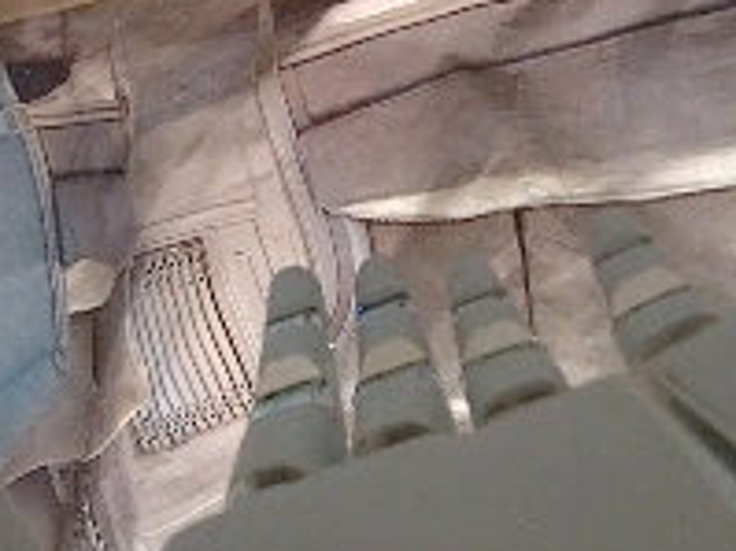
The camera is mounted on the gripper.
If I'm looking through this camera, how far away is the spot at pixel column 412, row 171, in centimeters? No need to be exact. 72 cm.
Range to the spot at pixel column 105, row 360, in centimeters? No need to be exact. 86 cm.
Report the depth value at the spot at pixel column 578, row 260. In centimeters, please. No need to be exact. 65 cm.
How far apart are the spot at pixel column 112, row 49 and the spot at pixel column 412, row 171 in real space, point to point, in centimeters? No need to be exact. 33 cm.
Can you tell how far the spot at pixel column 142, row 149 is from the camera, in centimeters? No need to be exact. 77 cm.
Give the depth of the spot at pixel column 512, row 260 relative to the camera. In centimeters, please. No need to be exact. 67 cm.
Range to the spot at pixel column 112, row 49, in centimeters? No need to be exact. 81 cm.
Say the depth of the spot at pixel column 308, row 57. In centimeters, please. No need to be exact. 70 cm.
